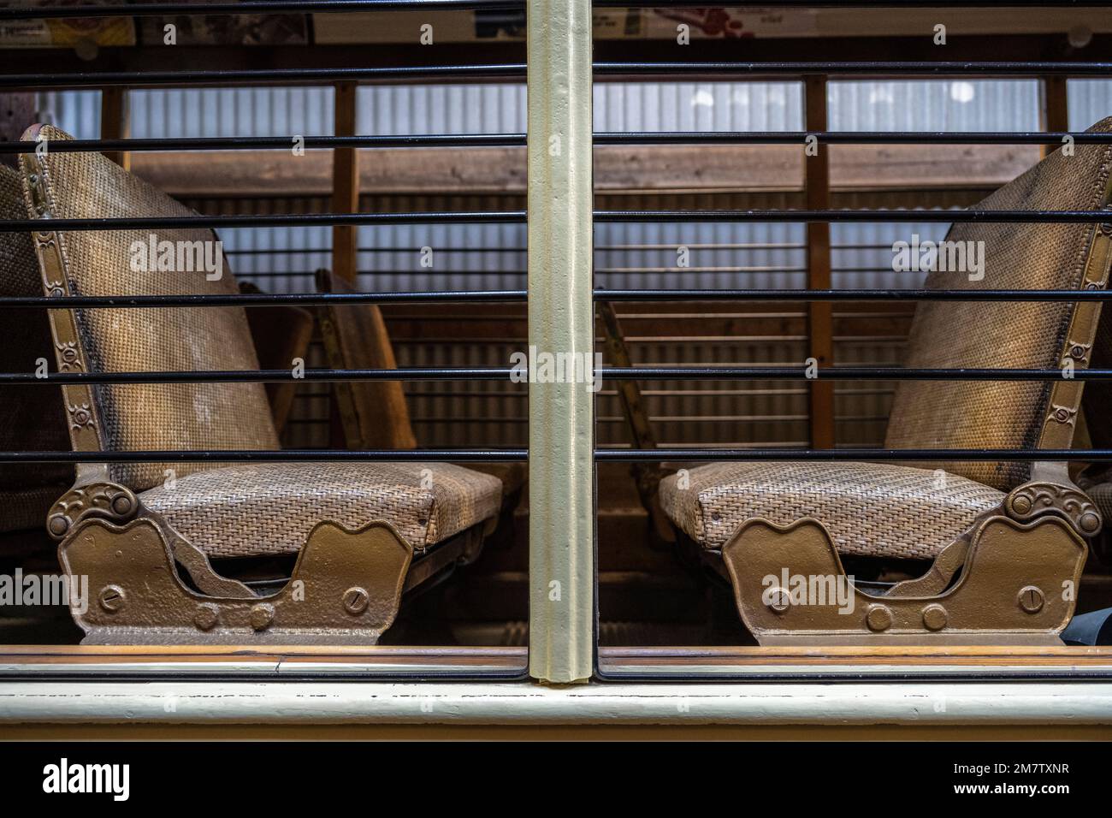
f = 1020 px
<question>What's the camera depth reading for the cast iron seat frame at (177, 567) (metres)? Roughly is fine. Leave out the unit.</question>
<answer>1.3</answer>
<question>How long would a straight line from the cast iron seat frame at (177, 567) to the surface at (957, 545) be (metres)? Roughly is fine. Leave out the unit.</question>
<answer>1.0</answer>
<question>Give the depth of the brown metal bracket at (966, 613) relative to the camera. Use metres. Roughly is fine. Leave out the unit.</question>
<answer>1.2</answer>
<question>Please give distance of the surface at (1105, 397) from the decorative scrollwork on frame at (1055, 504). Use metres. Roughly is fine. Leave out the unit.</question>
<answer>0.7</answer>
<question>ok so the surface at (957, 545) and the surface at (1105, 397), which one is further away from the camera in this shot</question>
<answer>surface at (1105, 397)</answer>
